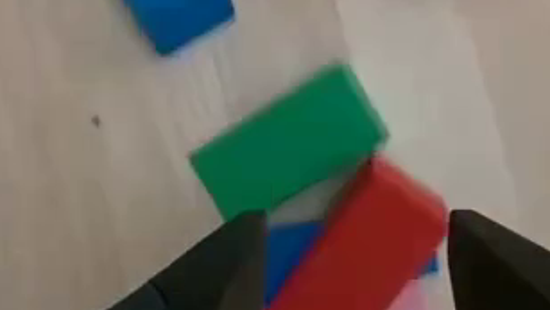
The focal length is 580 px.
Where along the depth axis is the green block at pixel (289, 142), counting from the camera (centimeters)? It's 18.8 cm away.
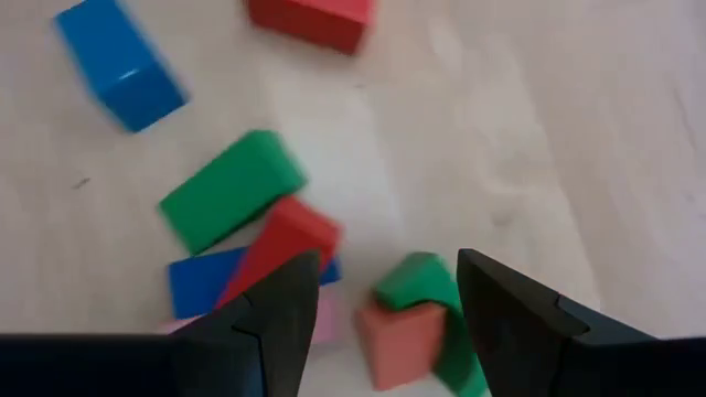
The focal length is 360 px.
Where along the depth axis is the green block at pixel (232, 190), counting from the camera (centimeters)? It's 15.5 cm away.
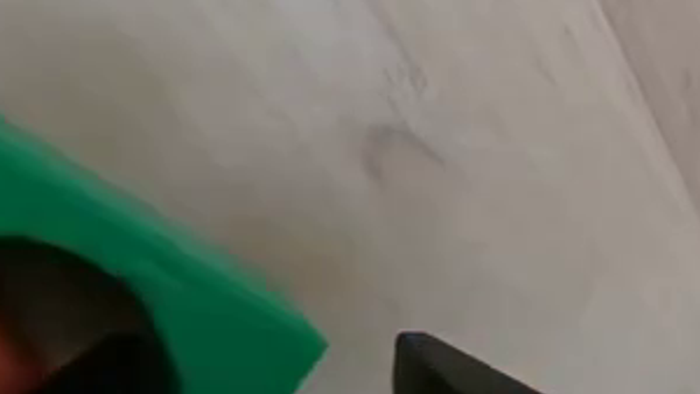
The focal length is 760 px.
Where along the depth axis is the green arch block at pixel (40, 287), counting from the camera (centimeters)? It's 10.4 cm away.
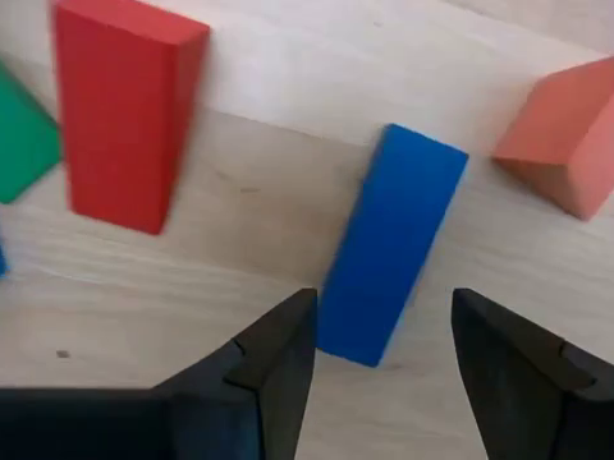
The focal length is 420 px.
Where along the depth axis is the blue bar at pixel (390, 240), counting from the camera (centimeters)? It's 11.9 cm away.
